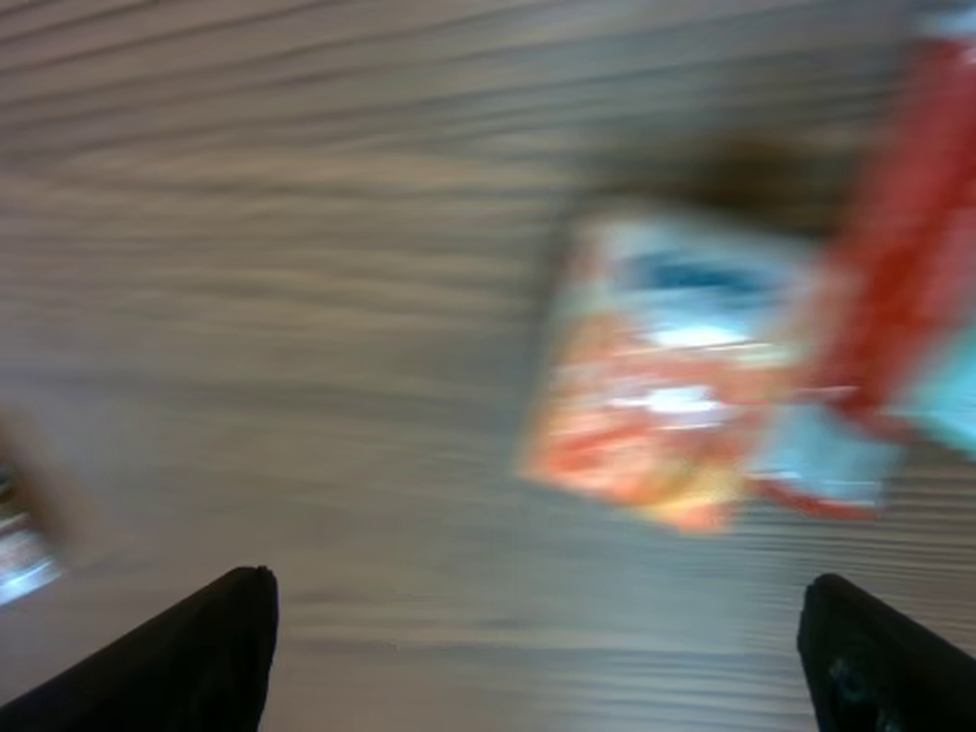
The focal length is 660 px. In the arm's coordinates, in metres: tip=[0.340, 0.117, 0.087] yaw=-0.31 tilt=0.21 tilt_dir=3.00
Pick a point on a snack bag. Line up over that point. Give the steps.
Snack bag: at (692, 295)
Where the gripper would land: (608, 369)
Gap right in the picture ≈ 0.019 m
Gap up in the picture ≈ 0.021 m
Picture right, in the arm's axes = (cos(yaw), sin(yaw)) = (cos(-0.31), sin(-0.31)) = (0.952, -0.305)
Picture up, in the arm's axes = (-sin(yaw), cos(yaw)) = (0.305, 0.952)
Move = gap right · picture right + gap up · picture up = 0.019 · (0.952, -0.305) + 0.021 · (0.305, 0.952) = (0.024, 0.014) m
New position = tip + move = (0.340, 0.117) + (0.024, 0.014) = (0.364, 0.131) m
Distance to move = √(0.024² + 0.014²) = 0.028 m
Lined up before moving (within 0.02 m)? 0.028 ≥ 0.02, so no
